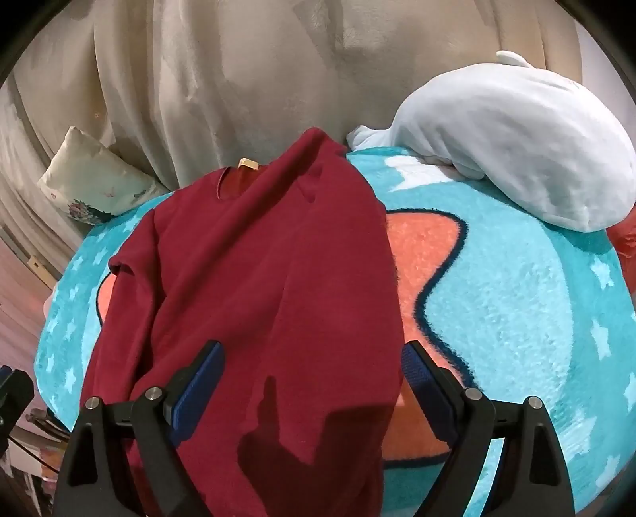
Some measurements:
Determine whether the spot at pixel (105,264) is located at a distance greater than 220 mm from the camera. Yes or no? Yes
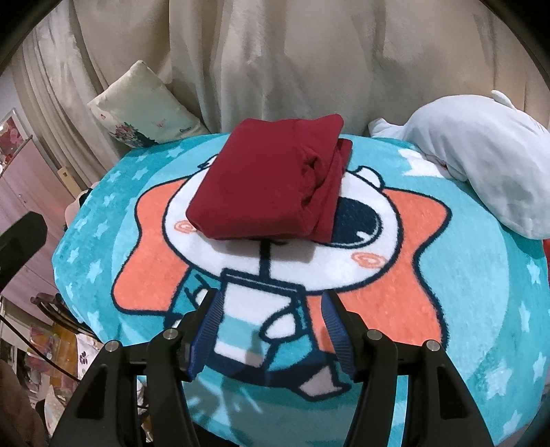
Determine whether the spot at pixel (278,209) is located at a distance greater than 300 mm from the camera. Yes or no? No
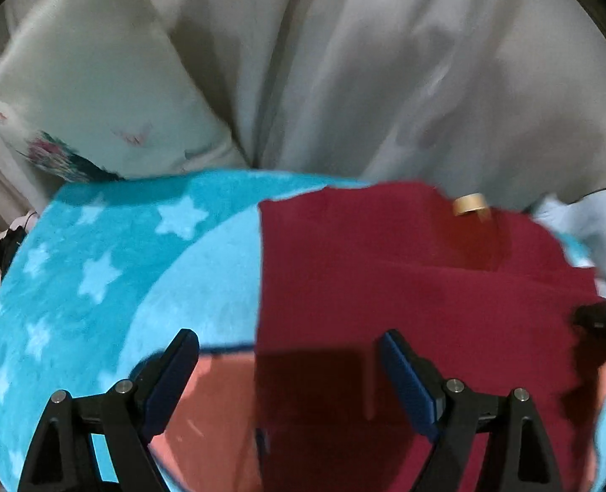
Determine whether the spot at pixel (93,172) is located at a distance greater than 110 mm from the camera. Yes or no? Yes
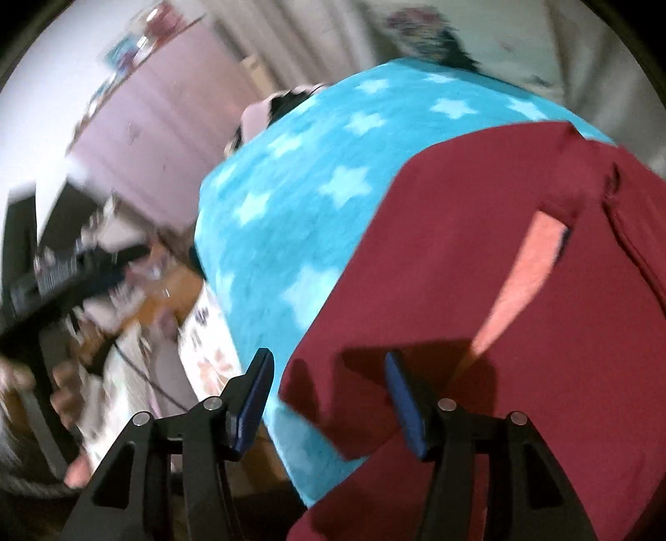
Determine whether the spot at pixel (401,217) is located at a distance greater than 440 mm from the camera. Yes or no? No
